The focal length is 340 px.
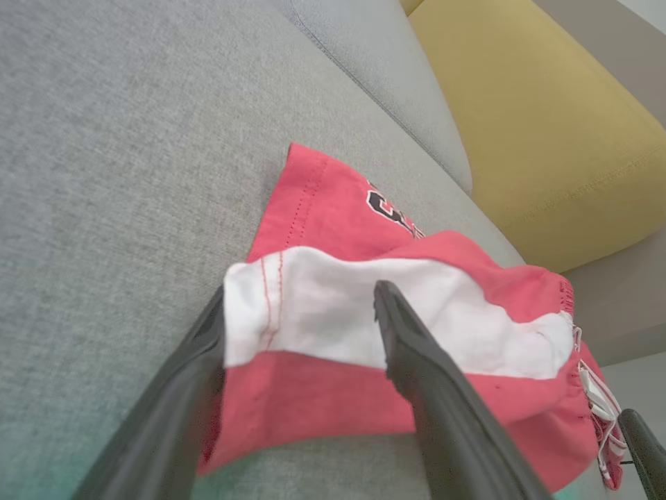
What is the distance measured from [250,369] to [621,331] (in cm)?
95.1

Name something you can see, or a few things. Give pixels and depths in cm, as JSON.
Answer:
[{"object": "yellow cushion", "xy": [556, 139], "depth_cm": 73.9}]

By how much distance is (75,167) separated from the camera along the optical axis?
0.305 feet

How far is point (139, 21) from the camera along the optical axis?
13.7cm

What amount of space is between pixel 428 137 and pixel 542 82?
0.408m

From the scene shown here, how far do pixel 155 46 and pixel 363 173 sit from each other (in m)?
0.135

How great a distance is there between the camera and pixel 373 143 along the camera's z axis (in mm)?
270

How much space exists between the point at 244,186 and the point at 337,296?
0.064m

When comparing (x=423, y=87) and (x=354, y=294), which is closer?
(x=354, y=294)

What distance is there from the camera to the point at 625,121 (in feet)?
2.187

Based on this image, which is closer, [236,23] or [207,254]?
[207,254]

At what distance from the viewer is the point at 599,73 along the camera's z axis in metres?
0.768

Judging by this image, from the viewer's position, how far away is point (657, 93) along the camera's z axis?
0.891 meters

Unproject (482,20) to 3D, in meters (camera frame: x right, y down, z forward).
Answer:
(0.454, -0.699, 1.076)

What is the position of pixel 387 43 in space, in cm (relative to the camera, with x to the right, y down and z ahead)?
(9.8, -37.3, 63.2)

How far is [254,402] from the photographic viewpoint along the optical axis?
0.305 feet

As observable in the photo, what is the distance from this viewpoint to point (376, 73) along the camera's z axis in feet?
1.794

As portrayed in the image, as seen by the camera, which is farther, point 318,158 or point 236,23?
point 236,23
